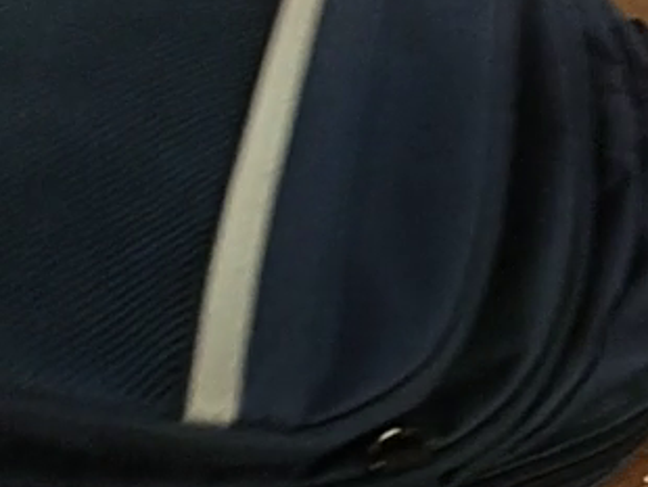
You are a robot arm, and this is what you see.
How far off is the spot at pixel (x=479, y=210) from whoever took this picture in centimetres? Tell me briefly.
I'd say 15.6 centimeters.
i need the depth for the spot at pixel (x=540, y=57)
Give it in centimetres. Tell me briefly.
That's 18.6 centimeters.
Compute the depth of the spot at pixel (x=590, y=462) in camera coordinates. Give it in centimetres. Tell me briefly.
The depth is 15.7 centimeters.
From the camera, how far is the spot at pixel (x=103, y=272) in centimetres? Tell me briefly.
Looks like 13.5 centimeters.
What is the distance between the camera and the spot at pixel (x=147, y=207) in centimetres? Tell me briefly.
14.2 centimeters, roughly.
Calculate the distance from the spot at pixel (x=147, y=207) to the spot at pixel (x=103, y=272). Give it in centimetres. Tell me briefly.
The distance is about 1.6 centimeters.
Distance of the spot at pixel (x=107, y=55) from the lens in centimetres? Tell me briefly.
The camera is 16.0 centimeters from the spot at pixel (x=107, y=55).
